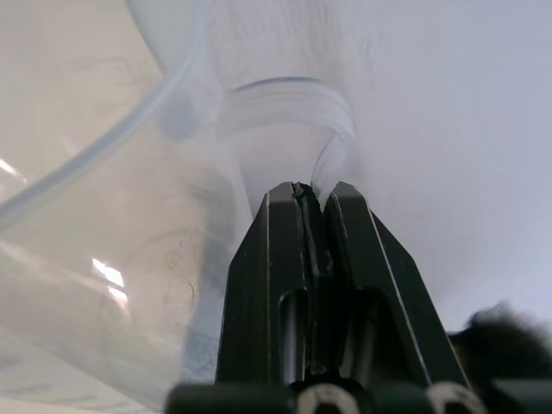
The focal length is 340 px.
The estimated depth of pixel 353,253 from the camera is 6 centimetres.
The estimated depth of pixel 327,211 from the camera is 7 centimetres.
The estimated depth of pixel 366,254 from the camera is 6 centimetres.
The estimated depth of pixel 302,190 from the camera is 8 centimetres.
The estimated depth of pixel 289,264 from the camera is 6 centimetres.
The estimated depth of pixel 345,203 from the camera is 7 centimetres.
